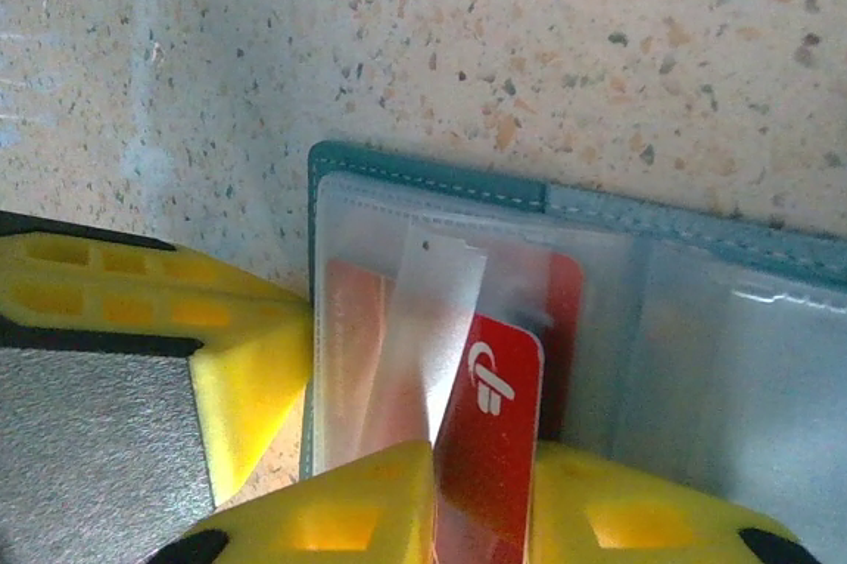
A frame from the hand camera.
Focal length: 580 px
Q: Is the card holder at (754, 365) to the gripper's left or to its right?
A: Right
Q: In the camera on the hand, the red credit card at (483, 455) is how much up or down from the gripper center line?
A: Up 0.6 centimetres
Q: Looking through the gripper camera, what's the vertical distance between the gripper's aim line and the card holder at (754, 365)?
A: Up 2.5 centimetres
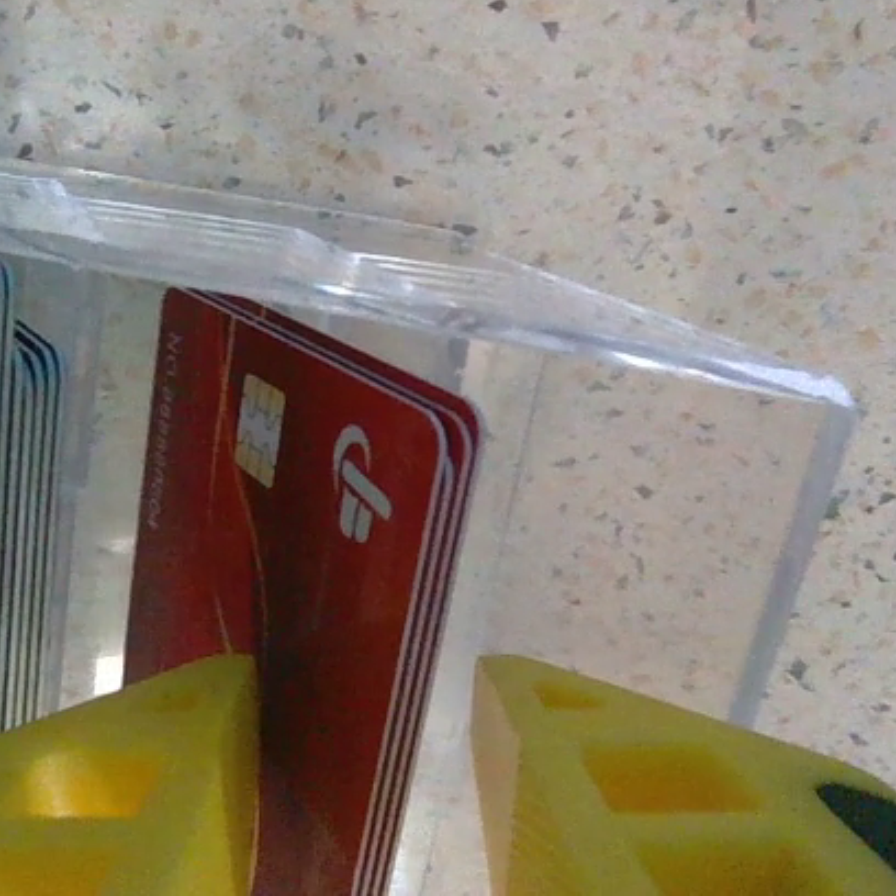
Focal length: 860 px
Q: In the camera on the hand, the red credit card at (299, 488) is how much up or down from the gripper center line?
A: Up 2.2 centimetres
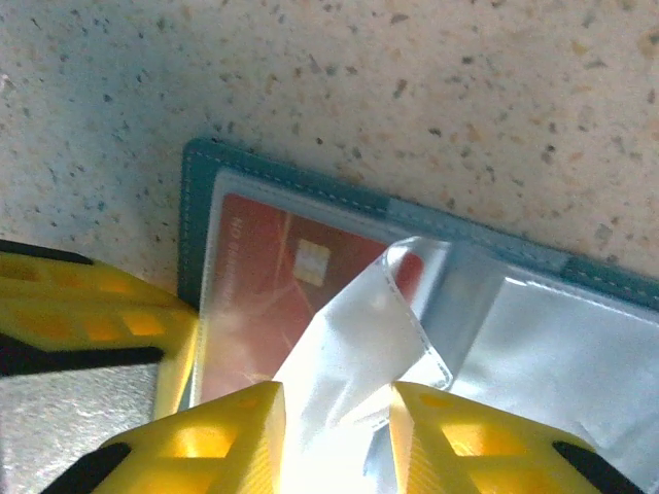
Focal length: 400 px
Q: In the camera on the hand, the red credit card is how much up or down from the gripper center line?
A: Up 2.1 centimetres
